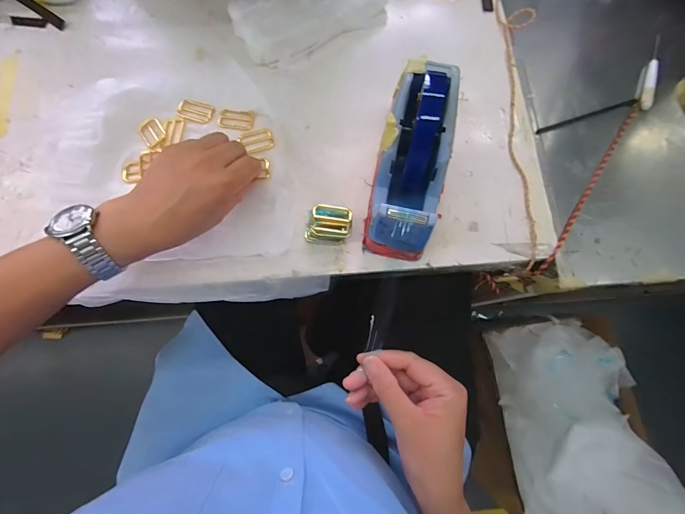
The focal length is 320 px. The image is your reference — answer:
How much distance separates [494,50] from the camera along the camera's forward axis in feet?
1.458

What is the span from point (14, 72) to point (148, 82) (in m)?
0.210

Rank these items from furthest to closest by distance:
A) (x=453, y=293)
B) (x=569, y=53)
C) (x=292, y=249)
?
(x=569, y=53) > (x=453, y=293) > (x=292, y=249)

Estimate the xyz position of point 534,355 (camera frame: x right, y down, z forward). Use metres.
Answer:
(0.436, 0.222, 0.723)

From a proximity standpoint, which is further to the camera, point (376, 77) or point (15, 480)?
point (15, 480)

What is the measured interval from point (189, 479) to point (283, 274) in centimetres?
21.0

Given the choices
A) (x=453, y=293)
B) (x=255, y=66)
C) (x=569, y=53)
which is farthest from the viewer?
(x=569, y=53)

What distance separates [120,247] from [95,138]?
0.651ft

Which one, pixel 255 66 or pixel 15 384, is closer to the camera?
pixel 255 66

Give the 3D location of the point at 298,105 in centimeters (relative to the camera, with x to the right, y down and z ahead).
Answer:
(-5.9, -20.7, 43.5)

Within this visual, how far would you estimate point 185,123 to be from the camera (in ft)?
1.370

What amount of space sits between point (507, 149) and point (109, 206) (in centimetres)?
45.7

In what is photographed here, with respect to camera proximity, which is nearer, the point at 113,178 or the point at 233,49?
the point at 113,178

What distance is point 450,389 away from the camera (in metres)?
0.294

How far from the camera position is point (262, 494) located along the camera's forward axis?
24.2 centimetres

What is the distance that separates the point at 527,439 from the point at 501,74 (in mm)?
683

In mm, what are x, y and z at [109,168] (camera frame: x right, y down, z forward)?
(-295, -113, 405)

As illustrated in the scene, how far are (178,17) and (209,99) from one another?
160mm

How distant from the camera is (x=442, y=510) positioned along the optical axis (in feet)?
0.879

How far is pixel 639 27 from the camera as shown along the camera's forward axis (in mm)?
599

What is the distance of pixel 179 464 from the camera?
10.23 inches

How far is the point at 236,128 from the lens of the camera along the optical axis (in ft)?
1.392

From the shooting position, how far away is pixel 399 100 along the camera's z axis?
338 millimetres
